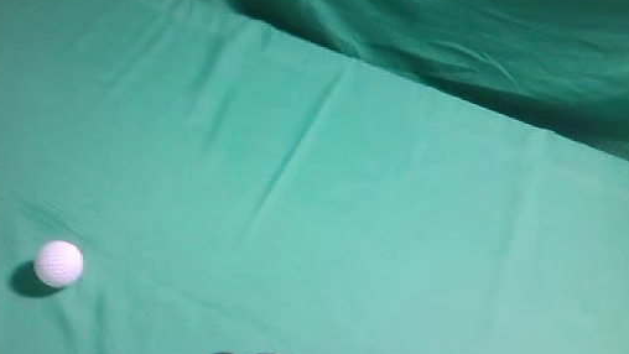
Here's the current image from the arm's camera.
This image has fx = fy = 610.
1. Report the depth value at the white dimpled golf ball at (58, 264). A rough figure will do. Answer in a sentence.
The depth is 53 cm.
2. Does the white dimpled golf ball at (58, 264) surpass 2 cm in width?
Yes.
